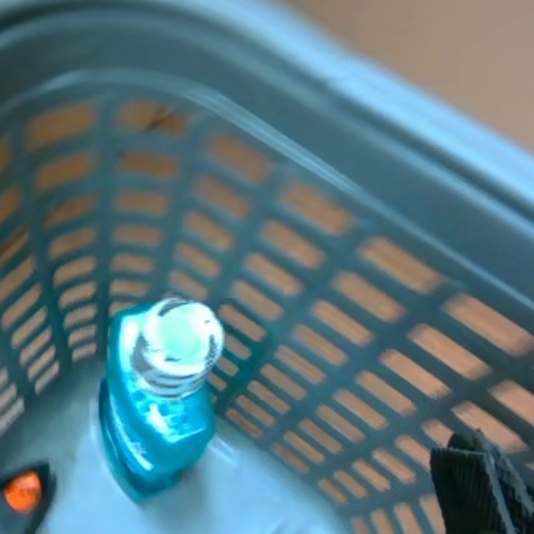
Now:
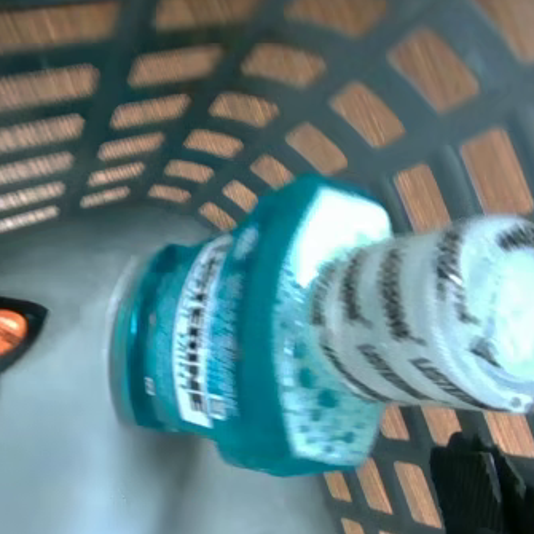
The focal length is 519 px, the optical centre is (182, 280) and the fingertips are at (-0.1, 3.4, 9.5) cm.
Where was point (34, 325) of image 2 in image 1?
[43, 474]
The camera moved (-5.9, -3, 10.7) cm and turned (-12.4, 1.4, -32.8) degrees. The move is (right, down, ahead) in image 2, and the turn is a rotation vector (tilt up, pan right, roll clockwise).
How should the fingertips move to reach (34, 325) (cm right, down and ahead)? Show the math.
Match in image 1: (43, 474)
Lens distortion: small
With the camera's turn undone = (43, 474) rotated by (12.4, -1.4, 32.8) degrees = (-15, 256)
Disparity in y = 256 - 325 = -69 px
Pixels from centre = 256 - 280 = -24 px
Depth = (focal length * move down - pixels from centre * move ahead) / disparity = (519 * (-3) - (-24) * 10.7) / (-69) = (-1557 - (-256.8)) / (-69) = -1300.2 / (-69) = 18.8 cm
Right of the camera = (x - centre x) * depth / focal length = (34 - 182) * 18.8 / 519 = -5.4 cm
Down from the camera = (y - centre y) * depth / focal length = (325 - 280) * 18.8 / 519 = 1.6 cm
Offset = (right, down, depth) - fingertips = (-5.4, 1.6, 18.8) - (-0.1, 3.4, 9.5) = (-5.3, -1.8, 9.3) cm
Between the fingers? no
